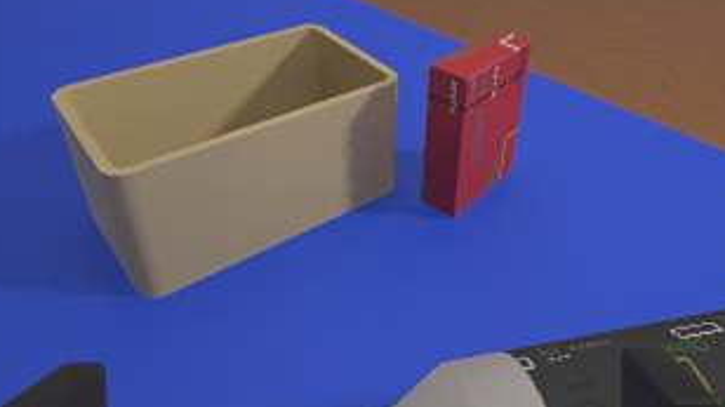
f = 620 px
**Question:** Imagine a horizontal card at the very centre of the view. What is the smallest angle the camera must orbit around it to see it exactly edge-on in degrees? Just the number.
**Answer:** 39

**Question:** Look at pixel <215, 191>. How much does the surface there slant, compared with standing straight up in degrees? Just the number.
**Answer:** 0

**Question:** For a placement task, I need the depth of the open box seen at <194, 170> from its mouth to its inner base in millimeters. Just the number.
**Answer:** 58

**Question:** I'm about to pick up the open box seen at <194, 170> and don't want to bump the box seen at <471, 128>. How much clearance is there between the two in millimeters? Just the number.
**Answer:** 17

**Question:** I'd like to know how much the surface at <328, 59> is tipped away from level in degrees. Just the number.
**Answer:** 90

